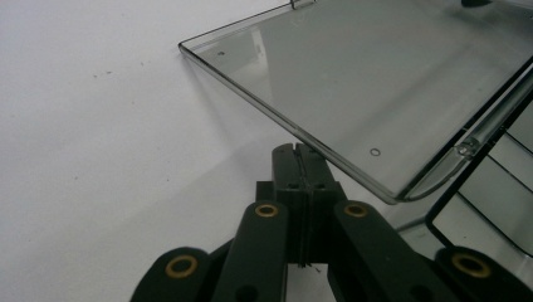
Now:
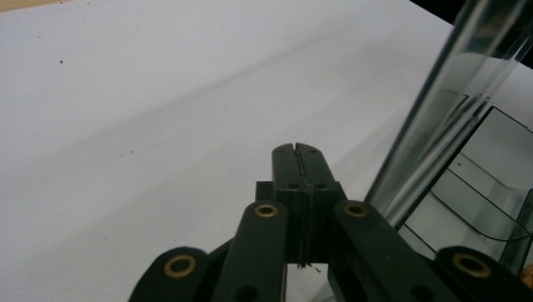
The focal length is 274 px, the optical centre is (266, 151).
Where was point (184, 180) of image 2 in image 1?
[178, 108]
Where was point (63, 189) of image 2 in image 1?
[16, 117]
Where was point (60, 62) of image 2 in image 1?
out of view
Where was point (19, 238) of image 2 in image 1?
out of view
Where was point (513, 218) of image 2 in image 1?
out of view
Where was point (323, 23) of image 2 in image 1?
out of view
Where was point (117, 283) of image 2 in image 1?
[91, 235]
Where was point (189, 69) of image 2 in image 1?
out of view
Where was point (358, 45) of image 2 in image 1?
out of view
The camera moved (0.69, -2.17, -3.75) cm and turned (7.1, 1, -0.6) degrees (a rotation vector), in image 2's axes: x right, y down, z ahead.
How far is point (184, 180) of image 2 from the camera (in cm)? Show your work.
Match in image 1: (178, 108)
Lens distortion: small
With the camera's turn undone = (178, 108) rotated by (-7.1, -1, 0.6) degrees = (174, 141)
Parallax in y = 141 − 180 = -39 px
Pixels from centre = 141 − 151 = -10 px
Depth = (focal length × move down − pixels from centre × move ahead) / parallax = (274 × (-2.17) − (-10) × (-3.75)) / (-39) = (-594.58 − 37.5) / (-39) = -632.08 / (-39) = 16.2 cm
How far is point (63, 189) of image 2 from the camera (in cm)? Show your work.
Match in image 1: (16, 117)
Lens distortion: small
With the camera's turn undone = (16, 117) rotated by (-7.1, -1, 0.6) degrees = (9, 148)
Parallax in x = 9 − 63 = -54 px
Pixels from centre = 9 − 266 = -257 px
Depth = (focal length × move right − pixels from centre × move ahead) / parallax = (274 × 0.69 − (-257) × (-3.75)) / (-54) = (189.06 − 963.75) / (-54) = -774.69 / (-54) = 14.3 cm
